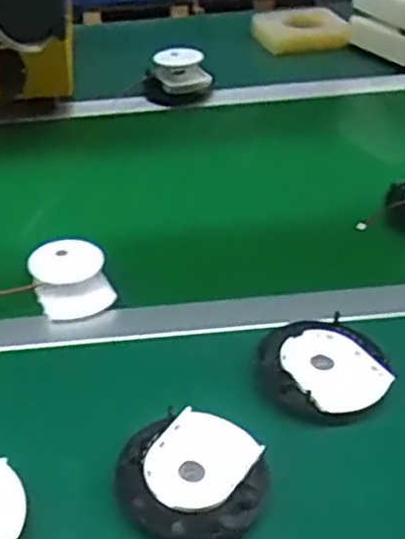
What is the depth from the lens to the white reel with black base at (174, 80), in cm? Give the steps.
Opposite edges: (143, 80), (214, 80)
Real span across the view ~ 9.6 cm
Span in the image = 214 - 143 = 71 px
Focal length ~ 720 px
Distance = focal length * real span / span in the image = 720 * 9.6 / 71 = 97.4 cm
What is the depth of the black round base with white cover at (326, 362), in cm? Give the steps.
Opposite edges: (257, 373), (395, 374)
Real span across the view ~ 10.3 cm
Span in the image = sqrt((395 - 257)**2 + (374 - 373)**2) = 138 px
Distance = focal length * real span / span in the image = 720 * 10.3 / 138 = 53.7 cm
